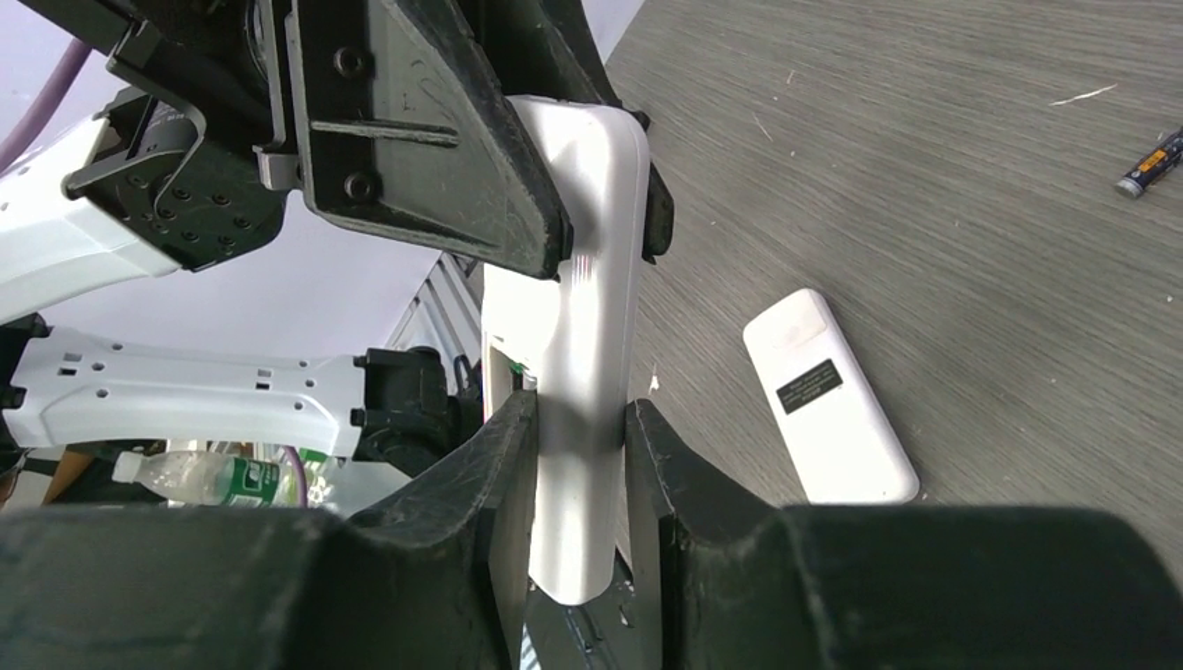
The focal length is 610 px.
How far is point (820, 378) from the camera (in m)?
0.337
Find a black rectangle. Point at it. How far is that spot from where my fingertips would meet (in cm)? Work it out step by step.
Where the fingertips would meet: pixel (582, 405), depth ≈ 14.9 cm
Black rectangle: pixel (819, 380), depth ≈ 33.6 cm
Ahead = object depth - fingertip depth = 33.6 - 14.9 = 18.7 cm
Right of the fingertips ≈ 12.8 cm
Down from the fingertips ≈ 0.7 cm
Distance = √(ahead² + right² + down²) = √(18.7² + 12.8² + 0.7²) = 22.7 cm
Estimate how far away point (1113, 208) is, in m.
0.276
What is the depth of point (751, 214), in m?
0.430
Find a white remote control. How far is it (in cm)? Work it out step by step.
Pixel: (848, 454)
Edge pixels: (781, 433), (869, 387)
Apparent size = √((869 - 781)² + (433 - 387)²) = 99 px
True size ≈ 5.4 cm
Distance = focal length · true size / apparent size = 610 · 5.4 / 99 = 33.3 cm
